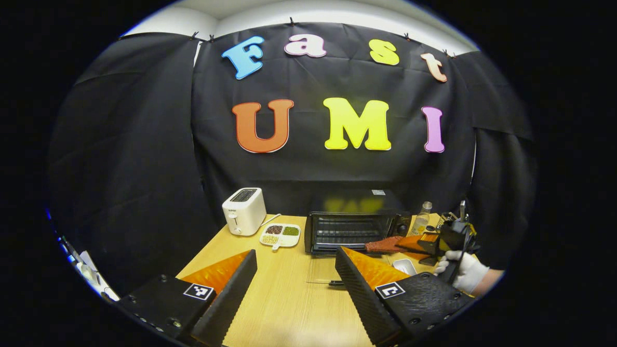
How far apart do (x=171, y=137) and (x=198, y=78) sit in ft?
1.350

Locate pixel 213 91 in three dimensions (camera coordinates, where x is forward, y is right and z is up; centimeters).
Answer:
(64.5, -46.8, 48.8)

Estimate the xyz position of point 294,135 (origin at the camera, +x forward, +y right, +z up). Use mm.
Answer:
(741, -64, 200)

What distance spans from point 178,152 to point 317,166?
66.4cm

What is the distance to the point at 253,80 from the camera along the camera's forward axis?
0.676 m

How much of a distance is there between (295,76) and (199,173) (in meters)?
0.732

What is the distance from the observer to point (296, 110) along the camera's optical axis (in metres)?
0.719

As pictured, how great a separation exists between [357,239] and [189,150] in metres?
0.848

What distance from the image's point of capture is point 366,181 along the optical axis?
0.757 m

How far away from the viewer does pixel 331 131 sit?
73.6 centimetres

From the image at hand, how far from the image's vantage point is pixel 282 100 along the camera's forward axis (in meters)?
0.699

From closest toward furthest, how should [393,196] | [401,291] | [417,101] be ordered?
[401,291], [393,196], [417,101]

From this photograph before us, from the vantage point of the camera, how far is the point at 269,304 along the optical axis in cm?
28.0

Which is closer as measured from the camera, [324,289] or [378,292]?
[378,292]

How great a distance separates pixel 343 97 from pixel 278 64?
38.1cm

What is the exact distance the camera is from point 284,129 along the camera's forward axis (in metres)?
0.730

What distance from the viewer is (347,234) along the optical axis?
1.725 ft

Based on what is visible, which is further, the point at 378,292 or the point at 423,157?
the point at 423,157

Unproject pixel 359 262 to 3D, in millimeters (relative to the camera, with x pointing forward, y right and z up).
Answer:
(107, 41, -77)

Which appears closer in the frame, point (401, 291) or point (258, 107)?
point (401, 291)

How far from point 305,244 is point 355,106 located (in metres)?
0.693

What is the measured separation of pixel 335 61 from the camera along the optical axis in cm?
64.5

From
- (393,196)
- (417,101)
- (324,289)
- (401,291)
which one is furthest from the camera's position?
(417,101)
